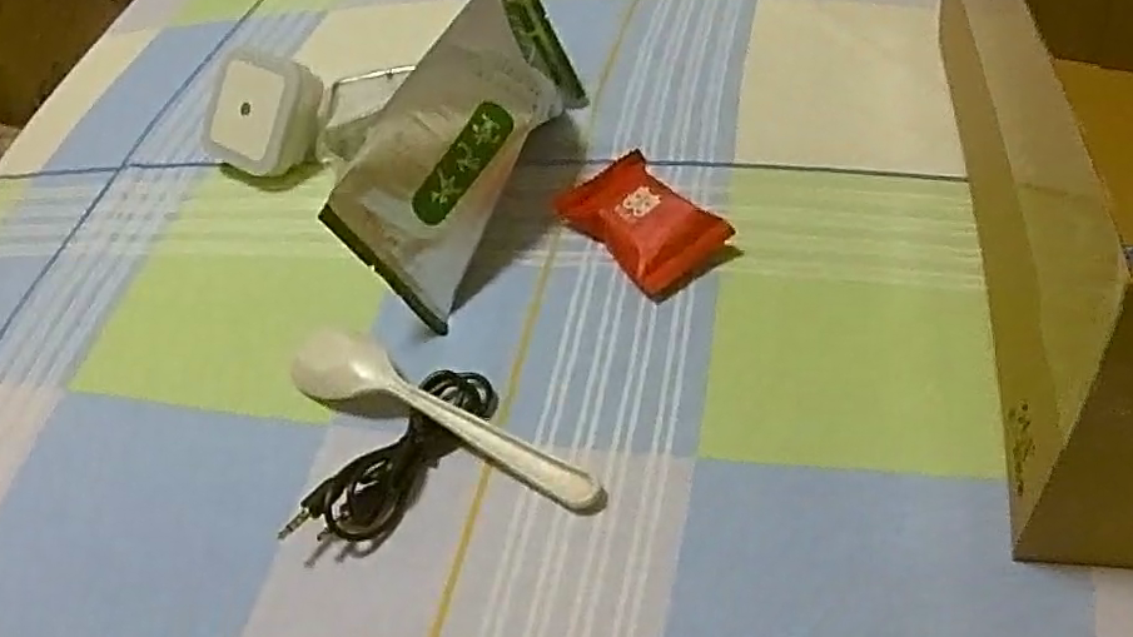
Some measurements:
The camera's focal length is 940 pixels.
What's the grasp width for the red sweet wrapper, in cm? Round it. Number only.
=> 4
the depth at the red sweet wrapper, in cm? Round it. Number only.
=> 39
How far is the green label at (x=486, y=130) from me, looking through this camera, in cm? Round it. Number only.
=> 38
